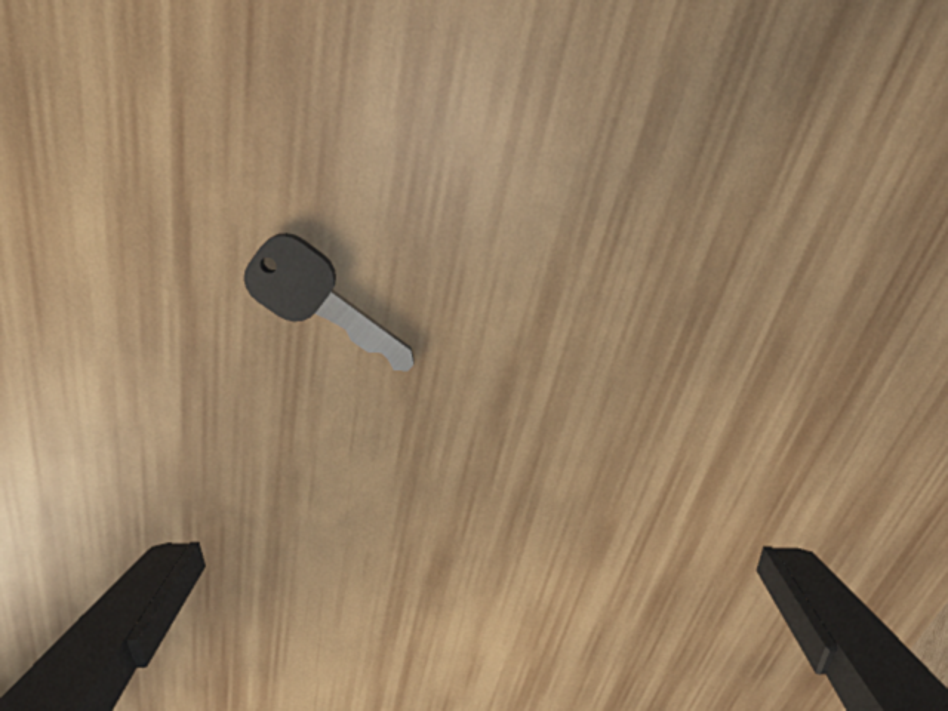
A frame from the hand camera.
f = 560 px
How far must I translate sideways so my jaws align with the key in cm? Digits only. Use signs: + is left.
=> +4.1
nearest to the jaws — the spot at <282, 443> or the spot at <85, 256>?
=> spot at <282, 443>
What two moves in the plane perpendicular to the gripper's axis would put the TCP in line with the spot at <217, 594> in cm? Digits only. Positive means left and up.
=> (+8.7, -7.0)
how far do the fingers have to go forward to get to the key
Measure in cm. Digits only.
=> 5.0
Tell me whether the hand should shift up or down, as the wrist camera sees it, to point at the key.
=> up
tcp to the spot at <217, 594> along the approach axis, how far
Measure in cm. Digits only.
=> 5.1
